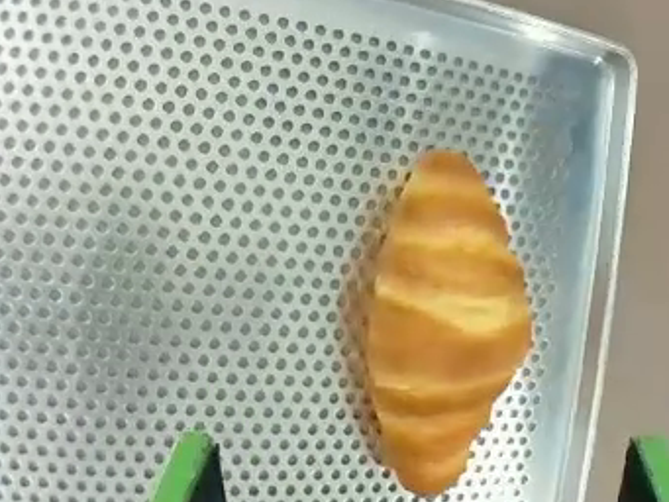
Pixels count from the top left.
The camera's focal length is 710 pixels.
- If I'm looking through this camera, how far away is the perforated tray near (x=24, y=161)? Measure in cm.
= 25.8
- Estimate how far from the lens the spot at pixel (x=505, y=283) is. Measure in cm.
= 27.4
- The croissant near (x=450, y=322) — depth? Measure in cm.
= 26.3
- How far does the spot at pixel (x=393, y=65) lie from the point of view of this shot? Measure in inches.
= 11.8
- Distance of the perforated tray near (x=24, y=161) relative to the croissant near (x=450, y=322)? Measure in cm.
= 17.5
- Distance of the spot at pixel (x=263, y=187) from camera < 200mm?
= No
